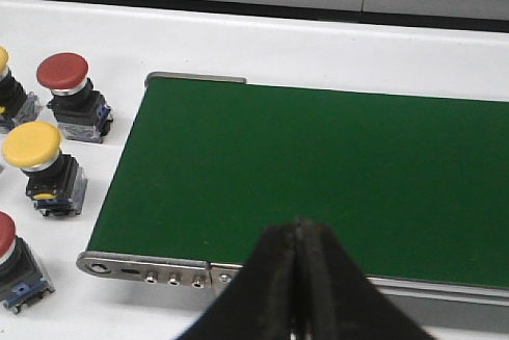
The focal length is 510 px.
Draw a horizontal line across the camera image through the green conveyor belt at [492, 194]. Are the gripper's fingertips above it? No
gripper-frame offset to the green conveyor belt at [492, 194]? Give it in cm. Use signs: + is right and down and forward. [+13.5, +7.9, +20.6]
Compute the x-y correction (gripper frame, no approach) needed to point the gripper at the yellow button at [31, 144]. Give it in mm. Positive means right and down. [-173, +51]
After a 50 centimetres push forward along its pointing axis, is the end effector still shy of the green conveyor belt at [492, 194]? No
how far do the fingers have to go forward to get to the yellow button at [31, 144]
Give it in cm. 23.3
